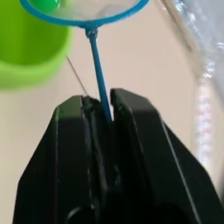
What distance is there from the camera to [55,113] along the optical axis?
7.7 cm

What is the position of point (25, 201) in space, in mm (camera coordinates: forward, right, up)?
(63, -17, -17)

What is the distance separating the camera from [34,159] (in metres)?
0.068

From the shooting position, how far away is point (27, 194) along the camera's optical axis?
0.064 m

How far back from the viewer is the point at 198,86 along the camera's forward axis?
652 millimetres

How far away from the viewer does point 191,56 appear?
2.109 ft

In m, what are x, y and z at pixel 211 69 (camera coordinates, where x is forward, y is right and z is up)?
(0.673, 0.200, 0.087)

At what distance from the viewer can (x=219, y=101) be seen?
72.7cm

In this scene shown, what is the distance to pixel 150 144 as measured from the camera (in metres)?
0.068

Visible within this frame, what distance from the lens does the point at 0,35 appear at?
0.248 m

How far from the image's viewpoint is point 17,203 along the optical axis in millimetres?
63
